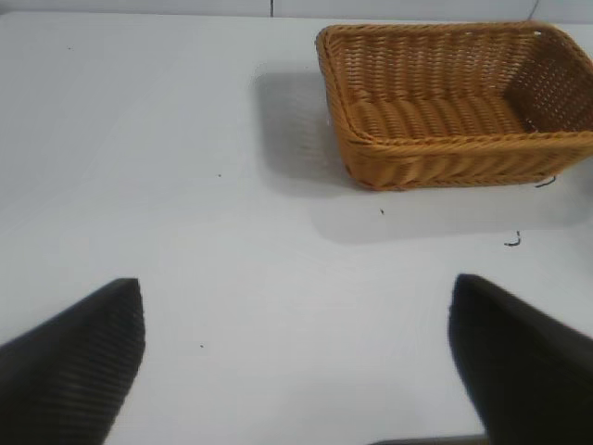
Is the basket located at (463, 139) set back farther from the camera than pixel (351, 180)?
No.

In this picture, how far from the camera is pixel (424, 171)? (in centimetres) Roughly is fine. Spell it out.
Forty-four centimetres.

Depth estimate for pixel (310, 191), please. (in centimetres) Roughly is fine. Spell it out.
Forty-seven centimetres.

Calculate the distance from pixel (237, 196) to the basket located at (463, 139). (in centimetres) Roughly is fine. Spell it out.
Twenty-one centimetres.

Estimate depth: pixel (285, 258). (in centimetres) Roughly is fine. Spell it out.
Forty-two centimetres.

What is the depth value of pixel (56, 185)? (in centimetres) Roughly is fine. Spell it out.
Forty-six centimetres.

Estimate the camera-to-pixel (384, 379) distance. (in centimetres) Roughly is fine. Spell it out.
Thirty-six centimetres.

